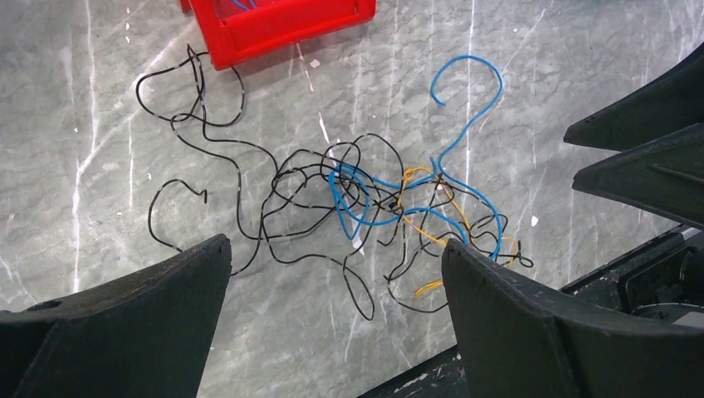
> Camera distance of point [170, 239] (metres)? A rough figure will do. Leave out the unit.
0.24
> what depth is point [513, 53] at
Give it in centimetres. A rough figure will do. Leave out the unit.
34
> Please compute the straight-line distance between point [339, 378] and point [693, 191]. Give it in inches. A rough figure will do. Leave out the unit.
10
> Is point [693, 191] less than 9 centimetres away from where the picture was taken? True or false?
false
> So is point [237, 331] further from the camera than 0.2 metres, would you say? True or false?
true
